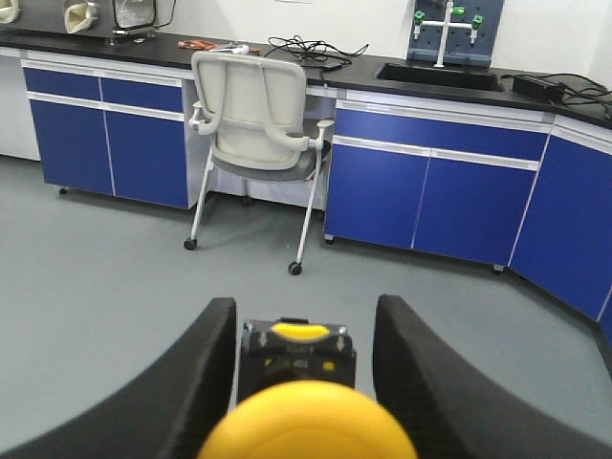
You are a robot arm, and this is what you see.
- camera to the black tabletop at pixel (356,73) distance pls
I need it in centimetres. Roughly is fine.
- Around 200 centimetres
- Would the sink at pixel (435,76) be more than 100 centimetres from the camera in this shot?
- Yes
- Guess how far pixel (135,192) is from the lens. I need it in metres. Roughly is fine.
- Around 2.30 metres
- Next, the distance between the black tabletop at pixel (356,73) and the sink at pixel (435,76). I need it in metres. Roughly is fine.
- Around 0.44 metres
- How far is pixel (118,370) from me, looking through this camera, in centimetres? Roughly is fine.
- Around 145 centimetres
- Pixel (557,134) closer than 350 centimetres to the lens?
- Yes
